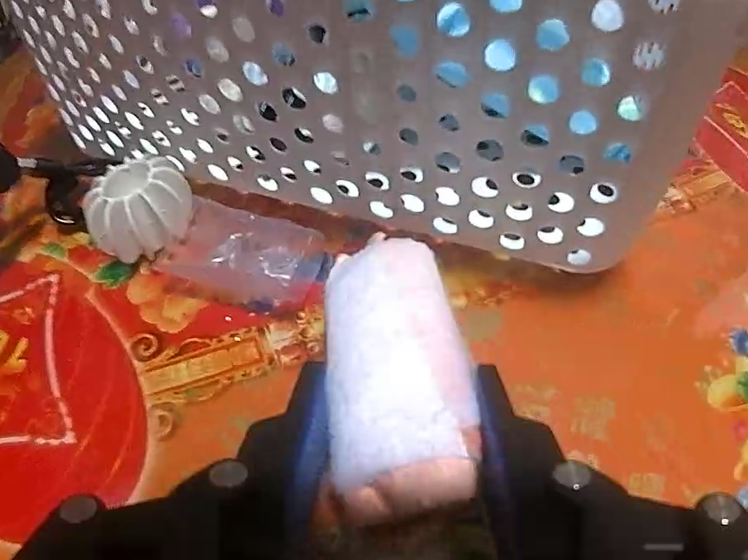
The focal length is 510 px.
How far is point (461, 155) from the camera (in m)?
0.141
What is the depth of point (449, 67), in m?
0.120
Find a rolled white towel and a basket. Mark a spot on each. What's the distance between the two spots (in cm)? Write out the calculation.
Rolled white towel: at (396, 339), depth: about 11.7 cm
Basket: at (404, 9), depth: about 11.0 cm
Offset across the image: about 7.7 cm
Depth offset = 11.7 - 11.0 = 0.7 cm
Total distance = sqrt(offset across the image^2 + depth offset^2) = sqrt(7.7^2 + 0.7^2) = 7.7 cm
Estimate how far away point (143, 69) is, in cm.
15.3
